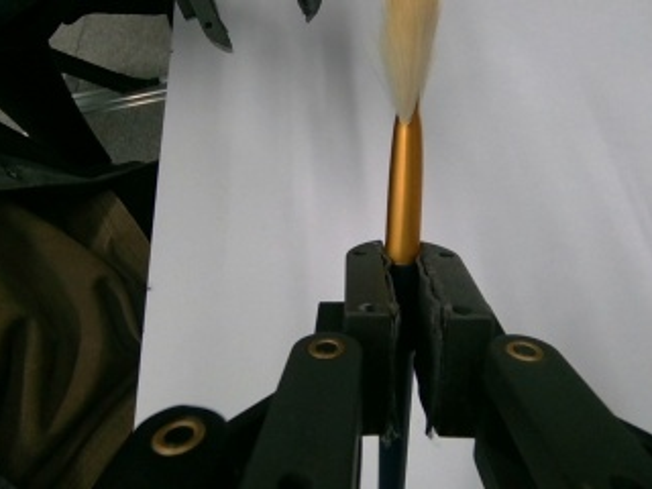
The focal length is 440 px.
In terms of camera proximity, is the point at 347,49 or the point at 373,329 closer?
the point at 373,329

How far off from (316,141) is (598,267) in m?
0.18

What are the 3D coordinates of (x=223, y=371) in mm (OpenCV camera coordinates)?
(-54, 68, 240)

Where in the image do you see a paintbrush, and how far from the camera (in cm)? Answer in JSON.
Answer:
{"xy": [406, 178], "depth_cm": 9.0}

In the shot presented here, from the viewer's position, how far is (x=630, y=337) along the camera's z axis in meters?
0.20

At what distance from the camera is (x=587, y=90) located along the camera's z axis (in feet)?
0.86

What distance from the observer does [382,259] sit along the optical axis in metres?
0.10

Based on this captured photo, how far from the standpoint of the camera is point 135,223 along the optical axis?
40.2 centimetres

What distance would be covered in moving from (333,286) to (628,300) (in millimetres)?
150

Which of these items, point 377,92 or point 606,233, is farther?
point 377,92

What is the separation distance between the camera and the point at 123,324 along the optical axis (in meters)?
0.37

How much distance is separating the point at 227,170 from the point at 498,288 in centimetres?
18.7

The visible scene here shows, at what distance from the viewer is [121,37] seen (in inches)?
51.41

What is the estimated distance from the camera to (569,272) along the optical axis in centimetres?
21.9

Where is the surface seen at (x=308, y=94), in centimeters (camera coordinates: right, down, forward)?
(-1.2, -10.6, 31.3)

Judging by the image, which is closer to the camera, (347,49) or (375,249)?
(375,249)

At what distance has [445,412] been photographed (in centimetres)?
7.5

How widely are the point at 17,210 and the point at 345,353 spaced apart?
40.3cm
